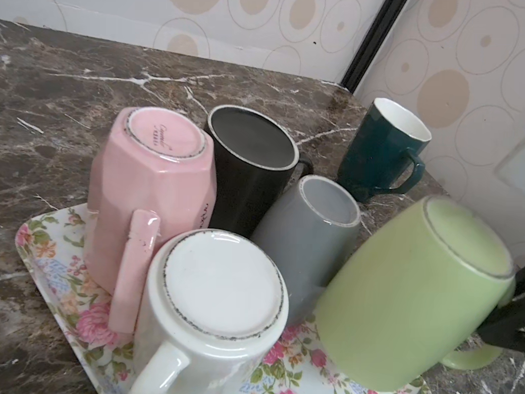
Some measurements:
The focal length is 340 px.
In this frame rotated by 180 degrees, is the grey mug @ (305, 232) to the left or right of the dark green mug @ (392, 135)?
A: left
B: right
B

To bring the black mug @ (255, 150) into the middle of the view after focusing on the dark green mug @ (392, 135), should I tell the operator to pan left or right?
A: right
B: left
B

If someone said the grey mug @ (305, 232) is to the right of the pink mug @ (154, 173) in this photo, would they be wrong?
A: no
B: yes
A

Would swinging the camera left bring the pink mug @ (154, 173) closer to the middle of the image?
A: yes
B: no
A

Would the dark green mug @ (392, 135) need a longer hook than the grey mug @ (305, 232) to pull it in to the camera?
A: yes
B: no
A

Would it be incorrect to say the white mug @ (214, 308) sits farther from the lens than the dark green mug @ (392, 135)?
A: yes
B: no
A

